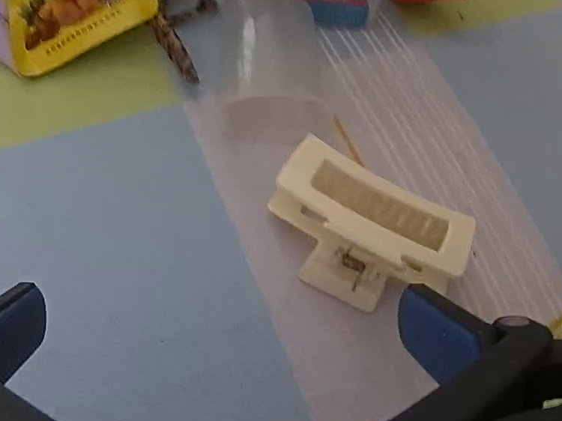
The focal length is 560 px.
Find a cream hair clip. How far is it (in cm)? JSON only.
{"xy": [373, 227], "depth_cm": 21.2}
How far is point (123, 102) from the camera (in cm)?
27.2
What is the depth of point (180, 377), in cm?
21.6
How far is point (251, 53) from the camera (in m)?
0.27
